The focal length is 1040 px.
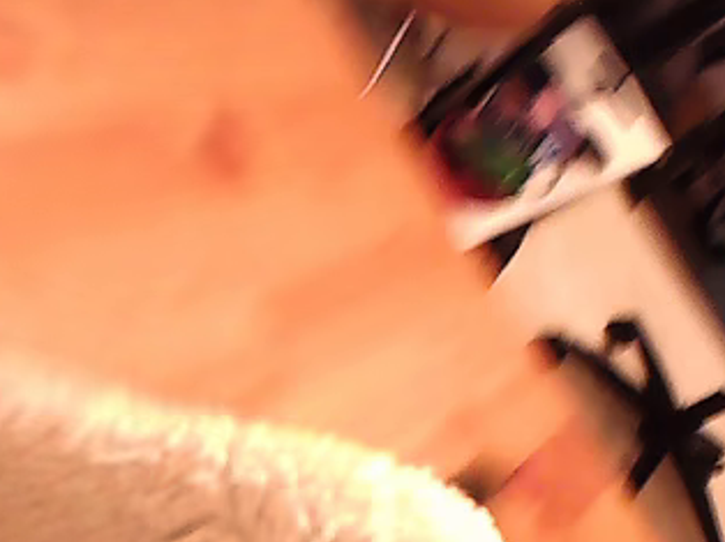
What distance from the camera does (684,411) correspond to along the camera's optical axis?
228.1 centimetres

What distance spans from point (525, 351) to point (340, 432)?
195 mm

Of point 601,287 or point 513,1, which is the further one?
point 601,287

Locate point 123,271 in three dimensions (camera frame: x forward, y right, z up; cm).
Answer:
(43.6, -9.5, -0.1)

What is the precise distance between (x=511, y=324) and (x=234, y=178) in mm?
209

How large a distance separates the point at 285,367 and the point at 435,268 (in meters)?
0.165

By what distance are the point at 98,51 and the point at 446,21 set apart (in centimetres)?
42.1

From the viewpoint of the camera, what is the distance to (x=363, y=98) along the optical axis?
65.8 cm

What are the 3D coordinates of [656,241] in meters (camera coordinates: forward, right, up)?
(3.240, 0.922, 0.099)

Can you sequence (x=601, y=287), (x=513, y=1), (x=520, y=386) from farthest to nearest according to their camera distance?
(x=601, y=287), (x=513, y=1), (x=520, y=386)

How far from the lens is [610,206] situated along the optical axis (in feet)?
10.195

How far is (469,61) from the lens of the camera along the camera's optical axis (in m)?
1.230

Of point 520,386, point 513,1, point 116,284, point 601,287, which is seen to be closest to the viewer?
point 116,284

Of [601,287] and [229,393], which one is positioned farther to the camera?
[601,287]

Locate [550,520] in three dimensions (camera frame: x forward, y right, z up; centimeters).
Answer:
(55.4, 10.2, -13.6)

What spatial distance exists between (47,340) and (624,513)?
0.373 metres

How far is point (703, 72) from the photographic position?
10.743 feet

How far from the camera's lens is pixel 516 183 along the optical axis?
1.186 metres

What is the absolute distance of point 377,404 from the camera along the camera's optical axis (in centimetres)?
50.5

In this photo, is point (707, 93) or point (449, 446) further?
point (707, 93)

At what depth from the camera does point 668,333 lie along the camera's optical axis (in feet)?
9.582

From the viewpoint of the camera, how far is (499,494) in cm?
53.2

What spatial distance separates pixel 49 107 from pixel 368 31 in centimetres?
55.3
